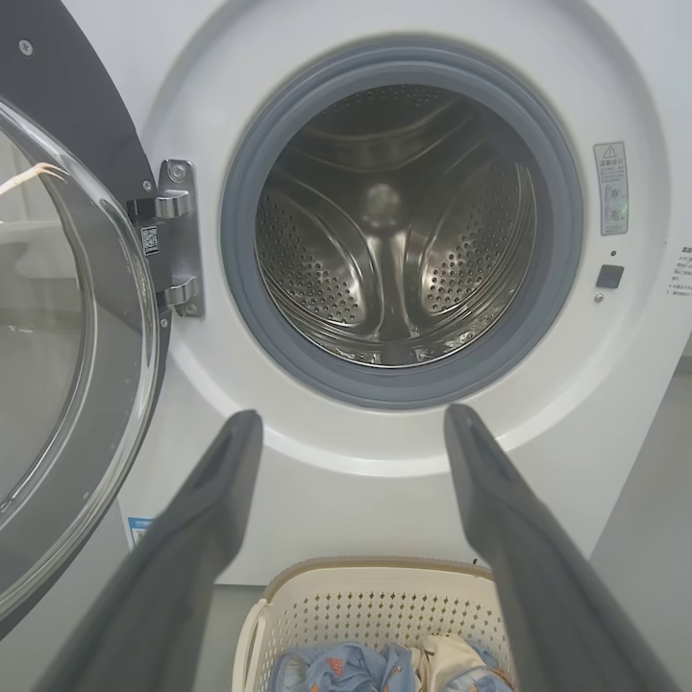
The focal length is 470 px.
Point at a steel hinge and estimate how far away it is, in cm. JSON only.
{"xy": [162, 214], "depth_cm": 37.9}
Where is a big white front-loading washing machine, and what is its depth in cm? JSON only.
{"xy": [424, 229], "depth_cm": 46.9}
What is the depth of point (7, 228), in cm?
26.5
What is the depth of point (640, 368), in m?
0.479
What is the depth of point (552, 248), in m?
0.440
